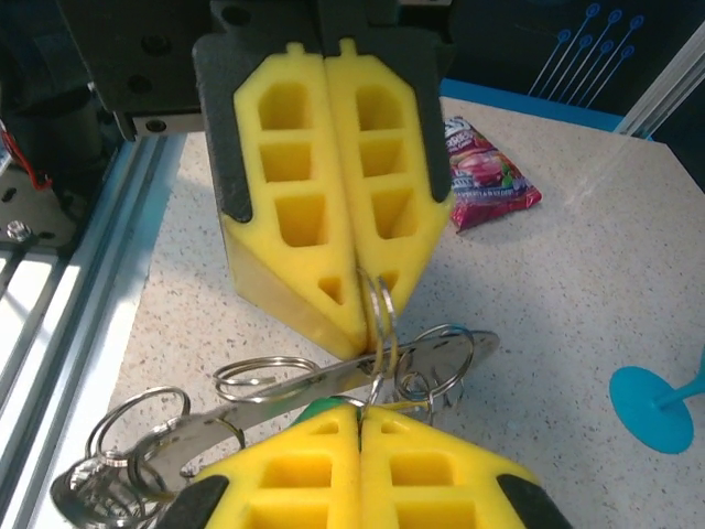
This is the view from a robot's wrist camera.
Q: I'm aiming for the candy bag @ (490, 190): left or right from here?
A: right
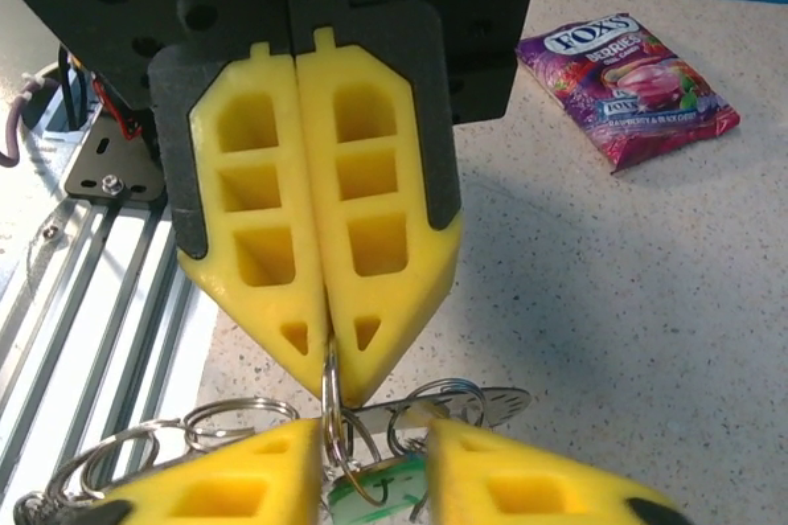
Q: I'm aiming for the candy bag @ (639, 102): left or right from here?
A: right
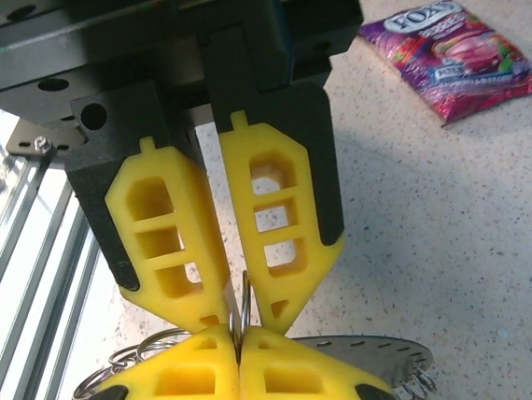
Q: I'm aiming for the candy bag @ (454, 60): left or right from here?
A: right
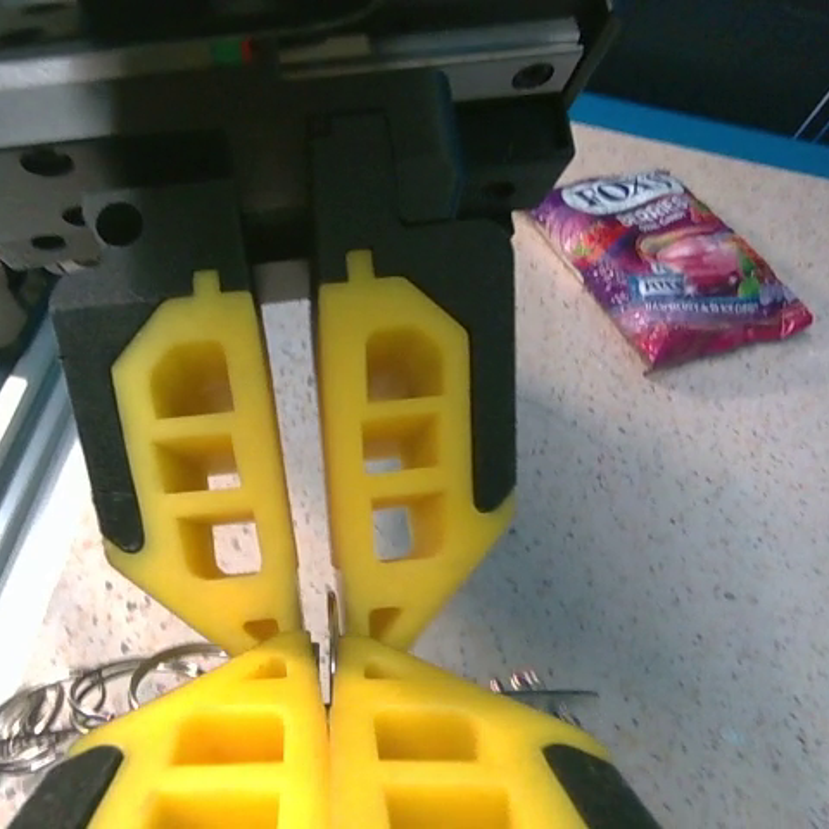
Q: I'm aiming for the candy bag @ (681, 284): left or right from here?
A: right
